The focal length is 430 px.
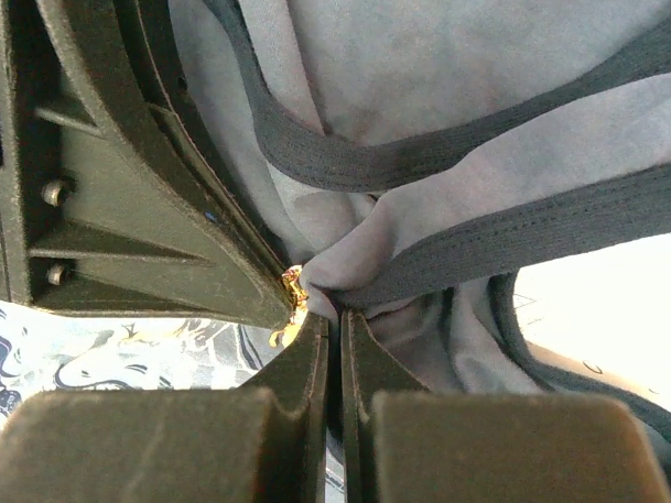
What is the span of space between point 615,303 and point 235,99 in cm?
14.4

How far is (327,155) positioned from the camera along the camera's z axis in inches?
5.36

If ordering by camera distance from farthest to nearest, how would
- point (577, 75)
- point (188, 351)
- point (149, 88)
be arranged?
point (188, 351)
point (577, 75)
point (149, 88)

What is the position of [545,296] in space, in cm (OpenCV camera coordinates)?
(6.9, 1.5, 14.0)

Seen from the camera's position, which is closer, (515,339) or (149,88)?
(149,88)

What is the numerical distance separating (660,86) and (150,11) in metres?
0.130

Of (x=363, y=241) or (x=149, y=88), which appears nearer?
(x=149, y=88)

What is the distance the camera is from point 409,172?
0.445 ft

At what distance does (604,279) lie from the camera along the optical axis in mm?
133

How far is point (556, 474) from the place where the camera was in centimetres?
3.0

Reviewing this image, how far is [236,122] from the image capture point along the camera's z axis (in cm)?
15.4

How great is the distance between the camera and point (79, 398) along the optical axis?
3.4 centimetres

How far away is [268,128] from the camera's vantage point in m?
0.142

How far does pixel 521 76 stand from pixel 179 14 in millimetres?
111

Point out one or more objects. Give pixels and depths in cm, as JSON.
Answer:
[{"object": "clothing", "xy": [352, 270], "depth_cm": 13.5}, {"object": "brooch", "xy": [291, 290], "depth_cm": 14.5}]

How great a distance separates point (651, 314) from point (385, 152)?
9.8cm

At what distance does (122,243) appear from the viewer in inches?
4.88

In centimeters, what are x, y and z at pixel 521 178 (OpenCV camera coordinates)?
(5.2, -2.0, 12.1)
